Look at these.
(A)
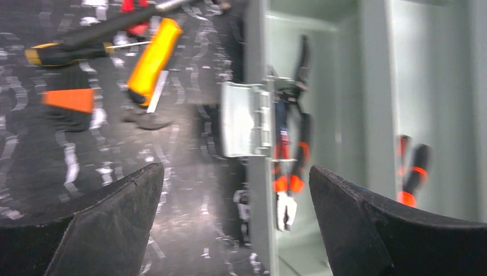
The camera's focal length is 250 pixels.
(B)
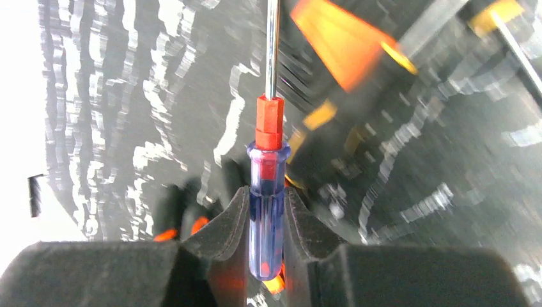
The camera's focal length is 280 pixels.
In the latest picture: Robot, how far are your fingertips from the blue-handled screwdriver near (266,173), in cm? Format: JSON {"estimate_cm": 2.4}
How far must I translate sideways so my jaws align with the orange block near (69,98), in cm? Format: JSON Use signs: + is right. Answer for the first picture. {"right_cm": -20.8}
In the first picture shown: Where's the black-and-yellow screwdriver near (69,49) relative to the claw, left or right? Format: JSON {"estimate": "left"}
